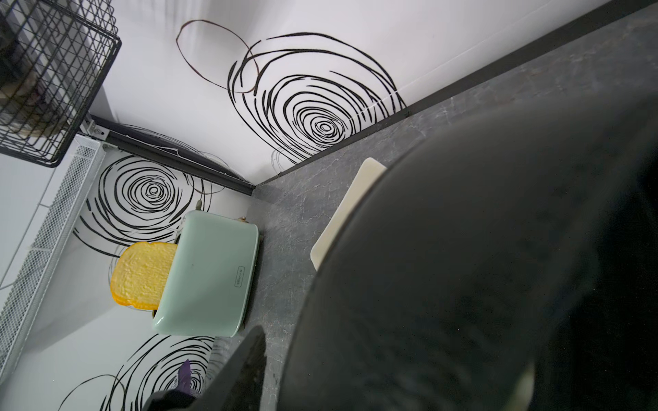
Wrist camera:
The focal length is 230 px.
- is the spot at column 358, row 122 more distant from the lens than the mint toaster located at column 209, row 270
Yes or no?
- No.
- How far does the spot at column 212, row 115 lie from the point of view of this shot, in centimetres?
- Roughly 52.2 cm from the viewpoint.
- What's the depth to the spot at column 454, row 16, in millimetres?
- I'd estimate 250 mm.
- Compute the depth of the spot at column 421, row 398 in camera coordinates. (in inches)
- Maybe 2.4 in.
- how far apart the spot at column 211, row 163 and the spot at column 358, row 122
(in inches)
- Straight line: 20.7 in.
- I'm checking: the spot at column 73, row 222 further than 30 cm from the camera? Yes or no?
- Yes.
